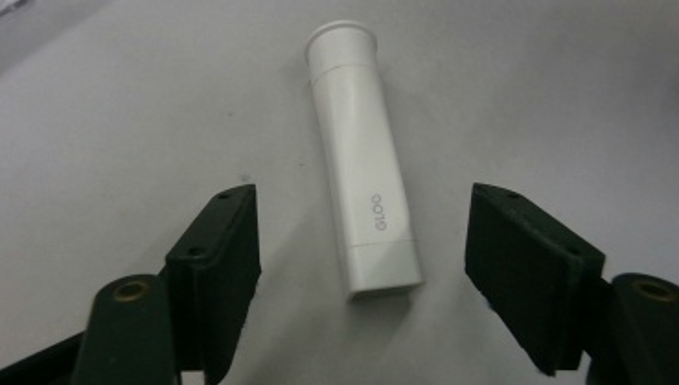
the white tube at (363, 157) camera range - 11.6 centimetres
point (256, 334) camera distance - 11.4 centimetres
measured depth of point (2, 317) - 11.0 centimetres
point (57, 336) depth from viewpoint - 11.0 centimetres
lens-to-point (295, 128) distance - 14.6 centimetres
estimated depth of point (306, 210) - 13.2 centimetres
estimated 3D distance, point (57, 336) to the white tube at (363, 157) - 9.9 centimetres
